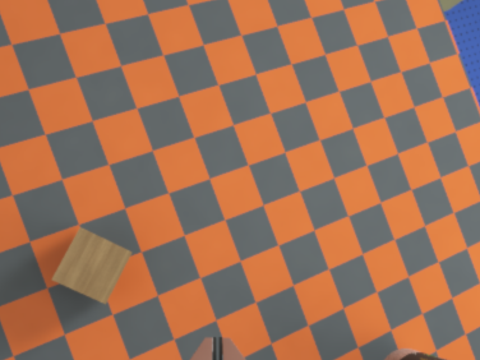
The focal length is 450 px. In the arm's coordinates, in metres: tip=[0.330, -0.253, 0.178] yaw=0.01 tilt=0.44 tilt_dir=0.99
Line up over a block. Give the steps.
Block: pixel (92, 266)
Spot straight below the gripper: (163, 305)
Error right in the image ≈ -0.049 m
Error up in the image ≈ 0.029 m
Image right, in the arm's axes = (cos(yaw), sin(yaw)) = (cos(0.01), sin(0.01)) = (1.000, 0.010)
Image up, in the arm's axes = (-sin(yaw), cos(yaw)) = (-0.010, 1.000)
Move = error right × image right + error up × image up = -0.049 × (1.000, 0.010) + 0.029 × (-0.010, 1.000) = (-0.049, 0.029) m
Goal = tip + move = (0.330, -0.253) + (-0.049, 0.029) = (0.281, -0.224) m
Length of the move = √((-0.049)² + 0.029²) = 0.057 m
Lined up to begin with (within 0.02 m)? 0.057 ≥ 0.02, so no
